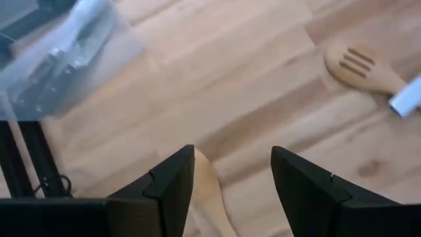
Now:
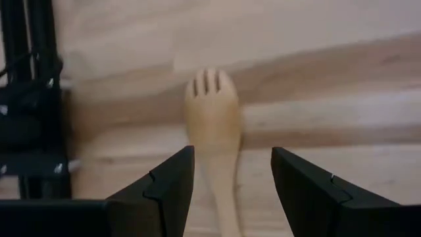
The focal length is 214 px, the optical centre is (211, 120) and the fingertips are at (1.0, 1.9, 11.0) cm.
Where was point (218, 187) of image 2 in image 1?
[217, 221]
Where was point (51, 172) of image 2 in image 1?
out of view
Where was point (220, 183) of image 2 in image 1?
[217, 217]
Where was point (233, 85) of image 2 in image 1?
[201, 152]
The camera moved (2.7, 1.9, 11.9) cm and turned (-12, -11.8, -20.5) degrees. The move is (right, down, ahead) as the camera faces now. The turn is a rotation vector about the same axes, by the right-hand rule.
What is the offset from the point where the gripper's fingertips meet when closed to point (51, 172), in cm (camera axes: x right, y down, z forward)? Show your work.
Match in image 1: out of view, so can't triangulate
Depth ~ 26.7 cm
Right of the camera ~ -20.3 cm
Down from the camera ~ 6.6 cm
Offset = (right, down, depth) - fingertips = (-20.3, 6.6, 26.7) - (1.0, 1.9, 11.0) = (-21.3, 4.7, 15.7) cm
Would the fingertips close on that exact spot? no
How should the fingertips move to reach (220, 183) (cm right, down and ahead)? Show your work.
Match in image 1: (217, 217)
Lens distortion: small
Without the rotation = (217, 217) rotated by (12, 11.8, 20.5) degrees = (234, 172)
Shift in x = 234 - 220 = 14 px
Pixels from centre = 234 - 211 = 23 px
Depth = (focal length * move right - pixels from centre * move ahead) / shift = (214 * 2.7 - 23 * 11.9) / 14 = (577.8 - 273.7) / 14 = 304.1 / 14 = 21.7 cm
Right of the camera = (x - centre x) * depth / focal length = (220 - 211) * 21.7 / 214 = 0.9 cm
Down from the camera = (y - centre y) * depth / focal length = (183 - 120) * 21.7 / 214 = 6.4 cm
Offset = (right, down, depth) - fingertips = (0.9, 6.4, 21.7) - (1.0, 1.9, 11.0) = (-0.1, 4.5, 10.7) cm
Would the fingertips close on that exact spot? no
